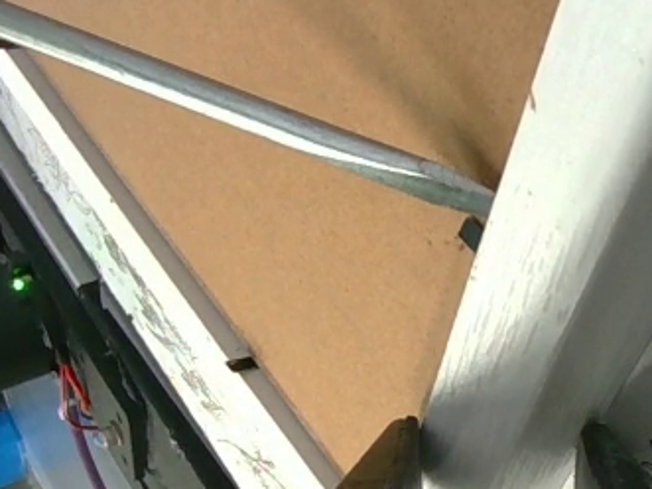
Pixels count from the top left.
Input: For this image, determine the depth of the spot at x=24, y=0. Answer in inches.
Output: Roughly 13.7 in
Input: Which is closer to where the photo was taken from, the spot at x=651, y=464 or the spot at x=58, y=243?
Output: The spot at x=651, y=464
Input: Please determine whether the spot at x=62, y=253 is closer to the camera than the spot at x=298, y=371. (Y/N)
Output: N
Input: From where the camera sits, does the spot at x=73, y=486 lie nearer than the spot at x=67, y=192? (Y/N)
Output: N
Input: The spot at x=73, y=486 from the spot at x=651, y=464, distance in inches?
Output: Roughly 27.2 in
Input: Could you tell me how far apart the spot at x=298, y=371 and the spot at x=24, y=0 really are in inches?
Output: Roughly 7.3 in
